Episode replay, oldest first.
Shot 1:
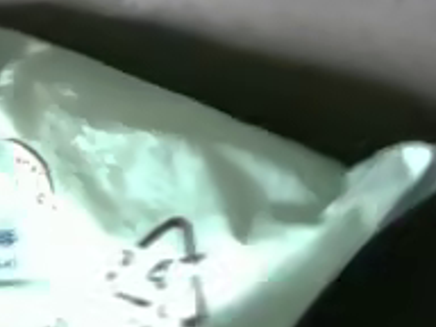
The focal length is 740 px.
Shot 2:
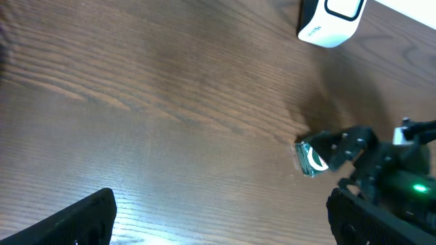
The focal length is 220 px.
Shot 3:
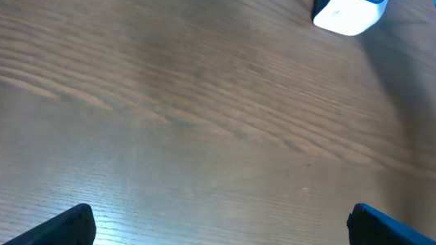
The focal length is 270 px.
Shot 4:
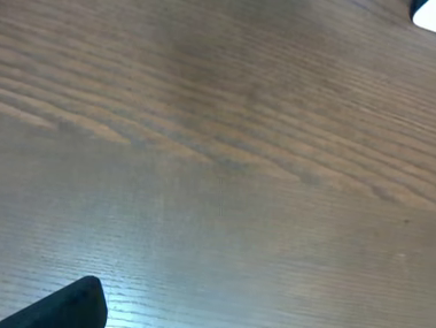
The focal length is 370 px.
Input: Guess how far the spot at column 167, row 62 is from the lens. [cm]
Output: 35.6 cm.
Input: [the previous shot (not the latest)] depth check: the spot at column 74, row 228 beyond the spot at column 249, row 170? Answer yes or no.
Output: No.
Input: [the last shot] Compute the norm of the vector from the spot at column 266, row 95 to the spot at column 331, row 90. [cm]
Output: 7.0 cm.
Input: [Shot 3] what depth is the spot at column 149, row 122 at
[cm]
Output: 34.2 cm.
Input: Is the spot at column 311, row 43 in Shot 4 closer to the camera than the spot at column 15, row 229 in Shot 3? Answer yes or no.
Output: No.
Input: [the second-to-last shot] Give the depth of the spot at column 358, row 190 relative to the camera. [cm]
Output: 42.4 cm.
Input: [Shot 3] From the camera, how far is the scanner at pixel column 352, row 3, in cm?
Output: 36.7 cm.
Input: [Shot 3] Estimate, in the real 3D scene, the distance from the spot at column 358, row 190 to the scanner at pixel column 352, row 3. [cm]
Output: 28.5 cm.
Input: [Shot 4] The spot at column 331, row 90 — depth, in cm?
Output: 37.3 cm.
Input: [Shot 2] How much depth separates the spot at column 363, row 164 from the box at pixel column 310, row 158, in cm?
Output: 12.0 cm.
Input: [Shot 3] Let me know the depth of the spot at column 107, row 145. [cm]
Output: 32.7 cm.
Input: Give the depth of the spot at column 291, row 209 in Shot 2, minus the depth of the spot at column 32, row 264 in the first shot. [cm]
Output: 31.3 cm.
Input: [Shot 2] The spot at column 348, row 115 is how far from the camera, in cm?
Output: 44.3 cm.
